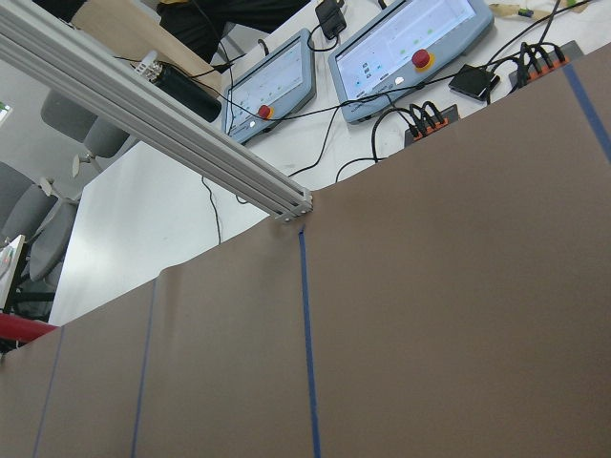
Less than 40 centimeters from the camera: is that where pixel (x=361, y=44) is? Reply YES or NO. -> NO
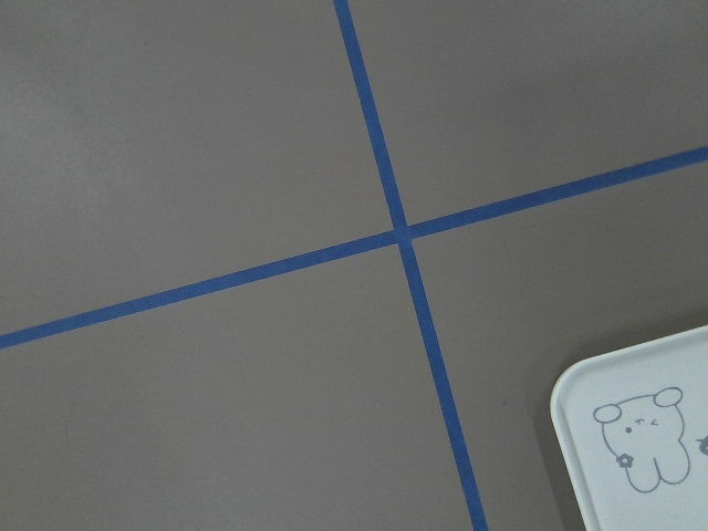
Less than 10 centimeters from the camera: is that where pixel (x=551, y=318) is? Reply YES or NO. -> NO
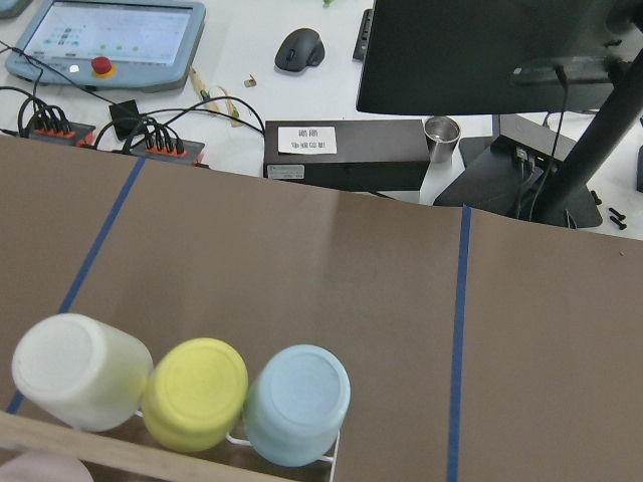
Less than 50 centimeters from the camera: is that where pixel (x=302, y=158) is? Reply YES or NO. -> NO
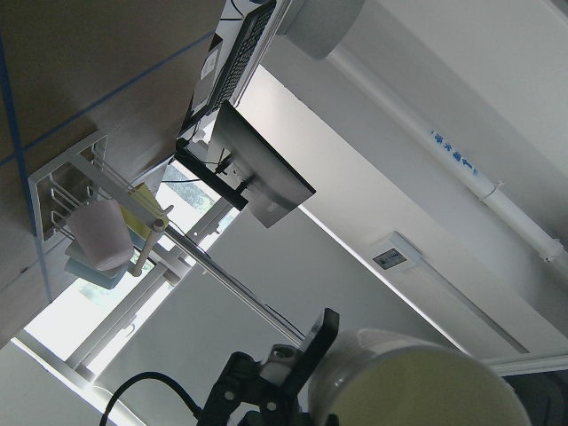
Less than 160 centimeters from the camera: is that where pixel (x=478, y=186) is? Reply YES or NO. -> NO
